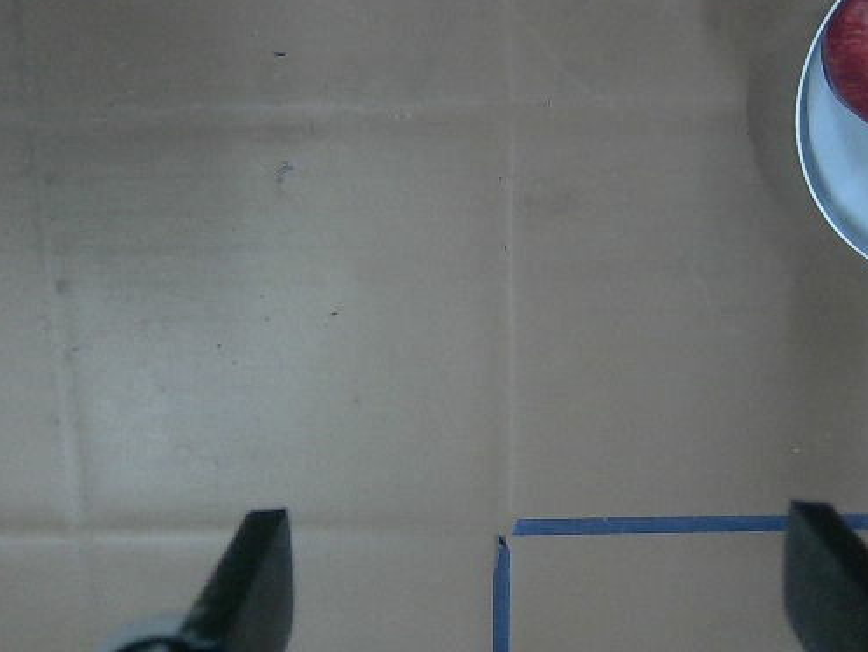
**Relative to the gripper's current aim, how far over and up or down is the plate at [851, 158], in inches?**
right by 7.3 in and up by 2.8 in

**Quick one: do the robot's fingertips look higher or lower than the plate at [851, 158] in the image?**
lower

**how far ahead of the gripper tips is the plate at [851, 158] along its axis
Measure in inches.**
10.9 in

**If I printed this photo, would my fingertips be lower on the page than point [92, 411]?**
yes

